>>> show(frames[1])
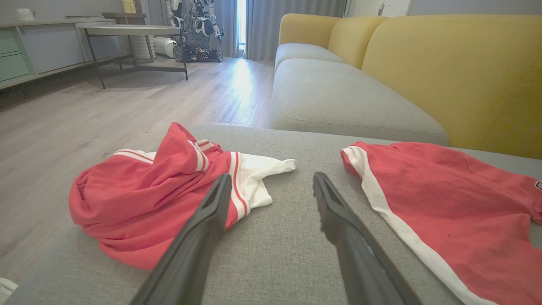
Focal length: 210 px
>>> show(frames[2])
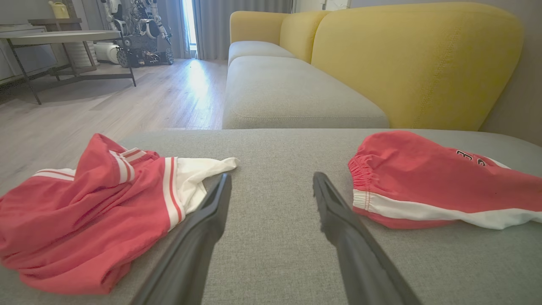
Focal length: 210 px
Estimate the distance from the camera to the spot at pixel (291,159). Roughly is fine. ~0.35 m
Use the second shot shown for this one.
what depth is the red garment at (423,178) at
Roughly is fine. ~0.27 m
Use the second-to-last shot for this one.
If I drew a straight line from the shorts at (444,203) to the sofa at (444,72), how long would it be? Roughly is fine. ~0.73 m
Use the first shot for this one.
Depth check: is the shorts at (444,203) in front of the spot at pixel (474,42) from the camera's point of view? Yep
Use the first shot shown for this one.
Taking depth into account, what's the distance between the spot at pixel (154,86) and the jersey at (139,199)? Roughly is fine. ~2.01 m
